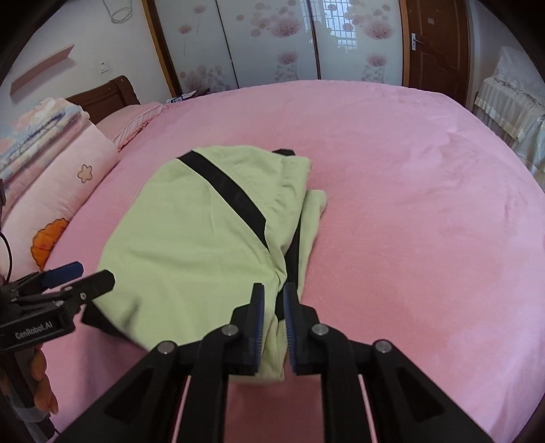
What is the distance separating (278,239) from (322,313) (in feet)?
0.281

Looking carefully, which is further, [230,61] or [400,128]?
[230,61]

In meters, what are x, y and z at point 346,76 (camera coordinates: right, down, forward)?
(0.592, -1.263, 1.252)

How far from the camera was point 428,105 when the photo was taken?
1.770 ft

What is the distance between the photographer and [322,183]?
12.36 inches

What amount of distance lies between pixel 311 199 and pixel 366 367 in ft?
0.719

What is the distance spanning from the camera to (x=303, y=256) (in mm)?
217

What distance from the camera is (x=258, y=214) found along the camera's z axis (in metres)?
0.226

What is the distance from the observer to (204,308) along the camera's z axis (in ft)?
0.601

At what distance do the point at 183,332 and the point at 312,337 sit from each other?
14.6cm

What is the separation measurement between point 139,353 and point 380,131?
0.622 metres

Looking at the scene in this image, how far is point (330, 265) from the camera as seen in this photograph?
0.224m

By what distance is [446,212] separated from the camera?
0.765 feet

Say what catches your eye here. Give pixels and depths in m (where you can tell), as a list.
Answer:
- wooden headboard [108,95]
- garment [191,238]: 0.226 m

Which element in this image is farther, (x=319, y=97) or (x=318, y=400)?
(x=319, y=97)

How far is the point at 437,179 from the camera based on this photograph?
280 millimetres

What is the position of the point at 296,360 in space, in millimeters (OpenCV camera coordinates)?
(9, 48, 68)

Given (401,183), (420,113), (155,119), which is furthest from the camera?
(155,119)
